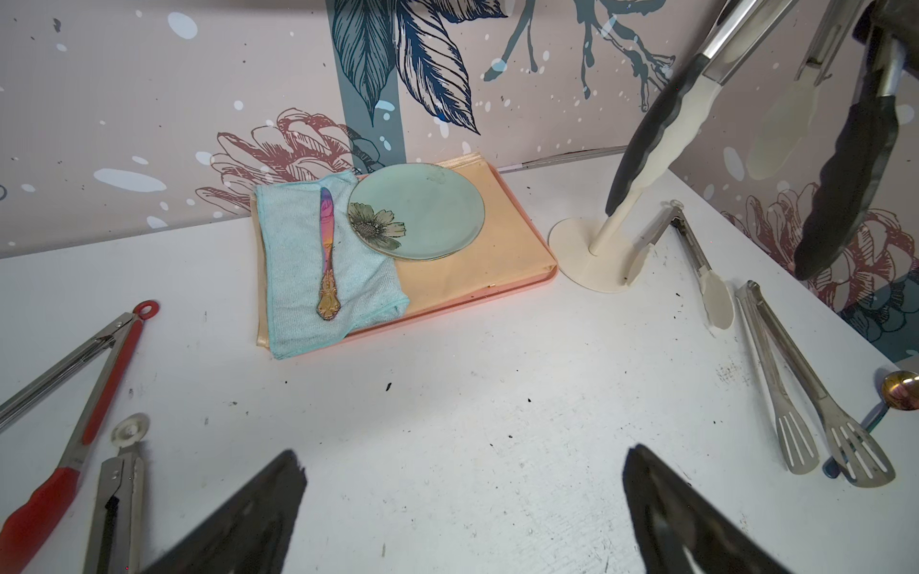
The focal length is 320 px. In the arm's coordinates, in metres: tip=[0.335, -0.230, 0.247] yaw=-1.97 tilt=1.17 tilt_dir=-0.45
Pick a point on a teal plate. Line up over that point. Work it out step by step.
Teal plate: at (416, 208)
Spot straight below the gripper: (424, 531)
Offset right in the image ≈ -0.036 m
Offset up in the image ≈ 0.371 m
Image right, in the arm's axes = (cos(yaw), sin(yaw)) = (cos(-1.97), sin(-1.97)) = (-0.389, -0.921)
Image up, in the arm's axes = (-sin(yaw), cos(yaw)) = (0.921, -0.389)
Move = offset right * image right + offset up * image up = -0.036 * (-0.389, -0.921) + 0.371 * (0.921, -0.389) = (0.356, -0.111) m
Goal = tip + move = (0.335, -0.230) + (0.356, -0.111) = (0.691, -0.341) m
Distance to move = sqrt(0.356^2 + (-0.111)^2) = 0.373 m
Already lined up (within 0.02 m)? 0.373 >= 0.02, so no
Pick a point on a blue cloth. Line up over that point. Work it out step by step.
Blue cloth: at (375, 302)
Spot straight below the gripper: (424, 531)
Offset right in the image ≈ -0.069 m
Offset up in the image ≈ 0.188 m
Image right, in the arm's axes = (cos(yaw), sin(yaw)) = (cos(-1.97), sin(-1.97)) = (-0.389, -0.921)
Image up, in the arm's axes = (-sin(yaw), cos(yaw)) = (0.921, -0.389)
Move = offset right * image right + offset up * image up = -0.069 * (-0.389, -0.921) + 0.188 * (0.921, -0.389) = (0.200, -0.010) m
Goal = tip + move = (0.335, -0.230) + (0.200, -0.010) = (0.535, -0.240) m
Distance to move = sqrt(0.200^2 + (-0.010)^2) = 0.200 m
Already lined up (within 0.02 m)? 0.200 >= 0.02, so no
